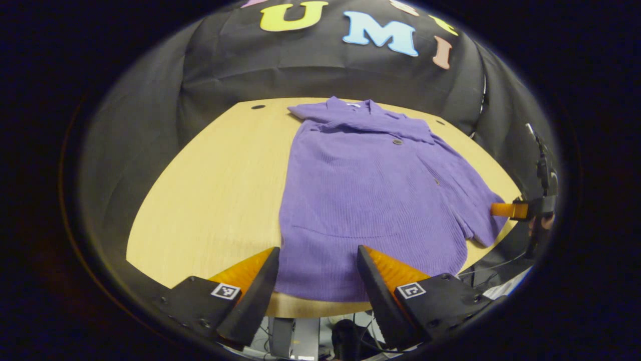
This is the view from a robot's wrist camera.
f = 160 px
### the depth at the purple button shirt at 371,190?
about 23.0 cm

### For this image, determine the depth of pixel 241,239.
about 16.4 cm

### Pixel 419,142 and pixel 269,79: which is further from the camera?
pixel 269,79

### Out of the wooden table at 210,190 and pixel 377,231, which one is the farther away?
the wooden table at 210,190

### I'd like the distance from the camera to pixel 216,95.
about 66.8 cm

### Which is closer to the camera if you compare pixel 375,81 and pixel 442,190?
pixel 442,190

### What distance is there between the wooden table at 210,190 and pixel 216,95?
about 88.0 cm

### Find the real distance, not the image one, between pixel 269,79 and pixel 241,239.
about 85.3 cm

